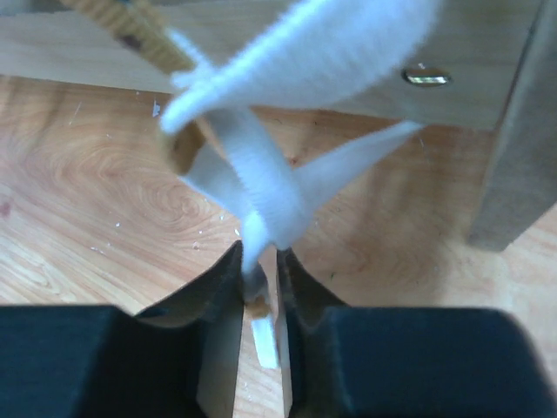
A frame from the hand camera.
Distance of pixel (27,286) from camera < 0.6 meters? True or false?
True.
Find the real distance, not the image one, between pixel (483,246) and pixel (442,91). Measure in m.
0.088
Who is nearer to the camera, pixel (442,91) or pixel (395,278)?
pixel (442,91)
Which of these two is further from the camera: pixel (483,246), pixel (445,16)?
pixel (483,246)
